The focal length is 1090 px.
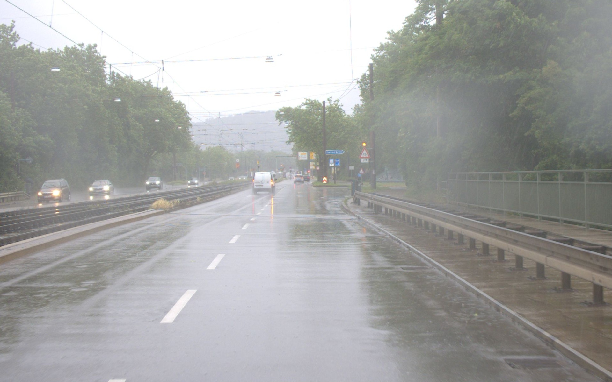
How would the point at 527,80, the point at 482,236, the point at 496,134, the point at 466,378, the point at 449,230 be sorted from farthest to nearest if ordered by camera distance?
the point at 496,134 → the point at 527,80 → the point at 449,230 → the point at 482,236 → the point at 466,378

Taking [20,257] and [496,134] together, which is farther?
[496,134]

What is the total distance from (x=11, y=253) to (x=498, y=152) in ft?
102

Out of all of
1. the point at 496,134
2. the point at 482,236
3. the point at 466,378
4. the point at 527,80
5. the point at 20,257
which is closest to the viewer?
the point at 466,378

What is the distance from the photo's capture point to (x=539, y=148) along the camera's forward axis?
4476 centimetres

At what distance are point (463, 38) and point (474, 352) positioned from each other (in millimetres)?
33530

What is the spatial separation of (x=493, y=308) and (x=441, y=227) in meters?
12.6

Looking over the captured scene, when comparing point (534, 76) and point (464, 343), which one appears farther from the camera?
point (534, 76)

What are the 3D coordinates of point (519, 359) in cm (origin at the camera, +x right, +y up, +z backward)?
(177, -141, -897)

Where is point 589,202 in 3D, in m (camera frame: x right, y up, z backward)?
(6.46, -0.36, -24.74)

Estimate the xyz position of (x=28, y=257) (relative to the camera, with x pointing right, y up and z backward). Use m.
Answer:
(-4.70, -1.19, -18.63)

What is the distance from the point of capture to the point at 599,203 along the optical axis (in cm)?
2391

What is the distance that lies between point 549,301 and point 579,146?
82.7 feet

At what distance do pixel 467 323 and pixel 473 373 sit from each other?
252 centimetres

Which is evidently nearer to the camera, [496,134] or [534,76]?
[534,76]

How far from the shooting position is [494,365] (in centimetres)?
868

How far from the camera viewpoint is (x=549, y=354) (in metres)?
9.09

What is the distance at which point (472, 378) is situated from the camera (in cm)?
823

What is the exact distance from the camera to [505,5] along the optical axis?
3978 centimetres

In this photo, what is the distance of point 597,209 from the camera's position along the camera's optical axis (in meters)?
24.0

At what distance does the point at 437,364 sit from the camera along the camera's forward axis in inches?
339

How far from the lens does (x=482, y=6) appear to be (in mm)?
41857

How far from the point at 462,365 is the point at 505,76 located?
33.1m
